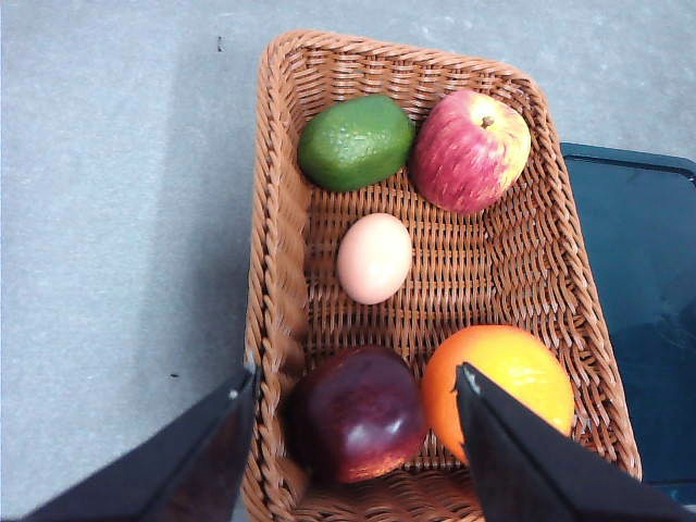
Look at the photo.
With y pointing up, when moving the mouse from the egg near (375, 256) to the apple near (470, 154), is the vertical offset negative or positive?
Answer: Positive.
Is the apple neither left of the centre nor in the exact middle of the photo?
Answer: Yes.
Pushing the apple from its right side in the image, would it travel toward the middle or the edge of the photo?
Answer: The middle.
